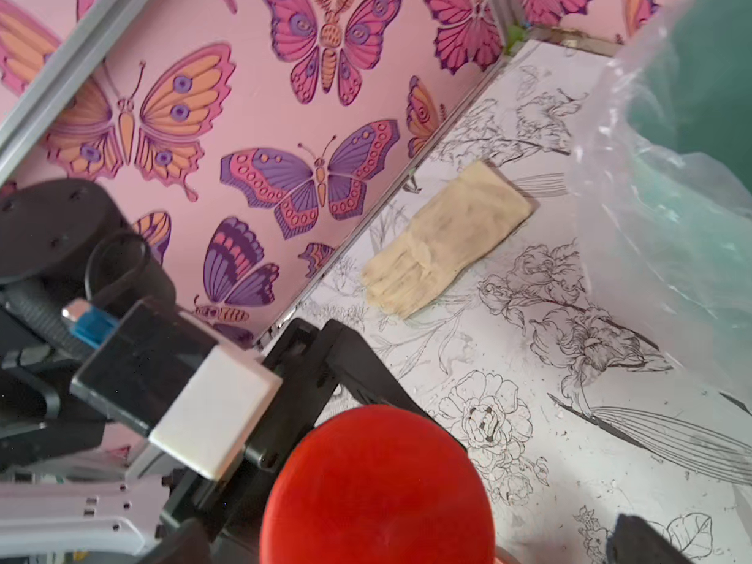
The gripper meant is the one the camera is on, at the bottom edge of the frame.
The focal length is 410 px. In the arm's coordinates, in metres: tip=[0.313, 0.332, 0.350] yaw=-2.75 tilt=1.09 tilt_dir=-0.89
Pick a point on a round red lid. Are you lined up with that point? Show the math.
Round red lid: pixel (376, 539)
Going straight down, the gripper lands at: (451, 550)
Gap right in the image ≈ -0.016 m
Gap up in the image ≈ 0.002 m
Image right, in the arm's axes = (cos(yaw), sin(yaw)) = (cos(-2.75), sin(-2.75)) = (-0.924, -0.382)
Image up, in the arm's axes = (-sin(yaw), cos(yaw)) = (0.382, -0.924)
Move = gap right × image right + gap up × image up = -0.016 × (-0.924, -0.382) + 0.002 × (0.382, -0.924) = (0.016, 0.004) m
Target = tip + move = (0.313, 0.332) + (0.016, 0.004) = (0.329, 0.336) m
Length of the move = √(0.016² + 0.004²) = 0.016 m
Lined up (within 0.02 m)? 0.016 < 0.02, so yes
